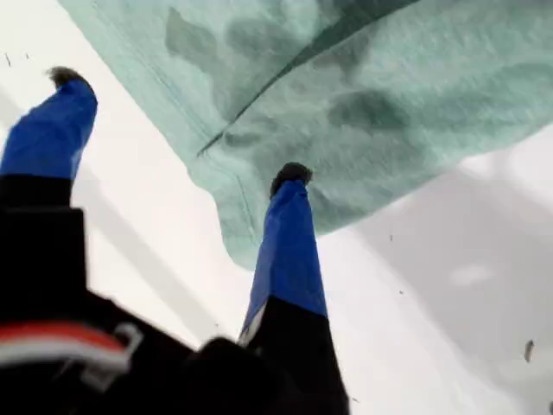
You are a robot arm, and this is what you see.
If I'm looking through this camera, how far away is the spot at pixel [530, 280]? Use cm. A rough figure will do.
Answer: ~16 centimetres
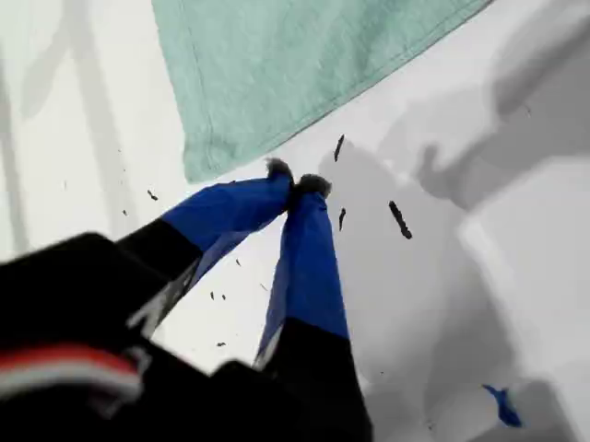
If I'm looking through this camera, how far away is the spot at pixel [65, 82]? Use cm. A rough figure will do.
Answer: ~27 centimetres
